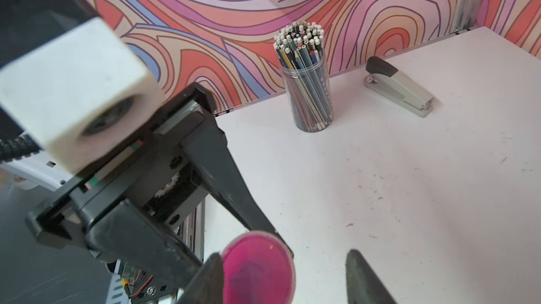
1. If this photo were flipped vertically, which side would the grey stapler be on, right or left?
right
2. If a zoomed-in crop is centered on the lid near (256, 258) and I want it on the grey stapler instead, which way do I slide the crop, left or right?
right
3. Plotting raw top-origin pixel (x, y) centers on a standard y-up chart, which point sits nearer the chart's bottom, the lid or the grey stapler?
the grey stapler
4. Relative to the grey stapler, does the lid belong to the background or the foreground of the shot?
the foreground
